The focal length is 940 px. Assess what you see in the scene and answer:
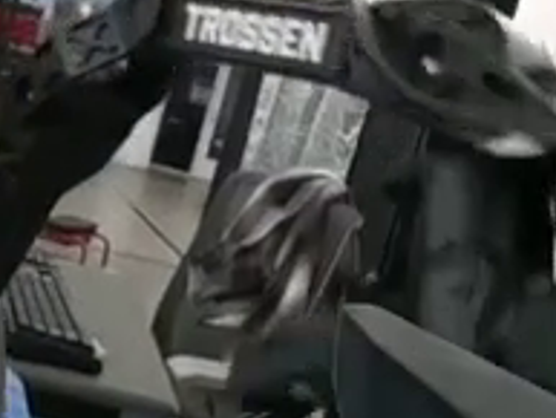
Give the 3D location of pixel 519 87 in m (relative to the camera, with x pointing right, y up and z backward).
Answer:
(0.094, 0.049, -0.398)

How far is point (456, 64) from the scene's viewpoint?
412 millimetres

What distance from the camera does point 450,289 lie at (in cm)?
38.9

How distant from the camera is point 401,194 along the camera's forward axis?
44.7 centimetres

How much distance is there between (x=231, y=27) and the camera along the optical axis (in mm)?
503

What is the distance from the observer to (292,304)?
183.4 centimetres

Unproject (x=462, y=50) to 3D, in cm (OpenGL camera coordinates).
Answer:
(7.5, 6.7, -41.3)

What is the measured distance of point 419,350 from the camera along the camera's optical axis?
0.10 meters

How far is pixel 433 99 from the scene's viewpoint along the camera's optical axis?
0.41 m

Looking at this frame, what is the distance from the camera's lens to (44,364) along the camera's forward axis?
1.02m

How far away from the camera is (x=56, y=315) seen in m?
1.12
